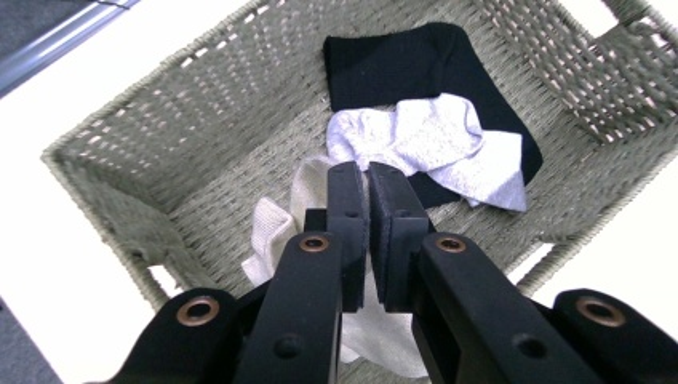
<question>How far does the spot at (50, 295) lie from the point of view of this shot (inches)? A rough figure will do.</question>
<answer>12</answer>
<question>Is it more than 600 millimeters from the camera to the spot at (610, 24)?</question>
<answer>no</answer>
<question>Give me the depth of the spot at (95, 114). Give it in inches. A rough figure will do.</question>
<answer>9</answer>
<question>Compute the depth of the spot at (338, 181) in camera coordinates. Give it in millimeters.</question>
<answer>105</answer>
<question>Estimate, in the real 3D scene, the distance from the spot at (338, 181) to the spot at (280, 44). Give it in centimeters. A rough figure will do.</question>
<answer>22</answer>
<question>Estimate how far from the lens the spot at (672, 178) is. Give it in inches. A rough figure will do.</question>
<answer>14</answer>
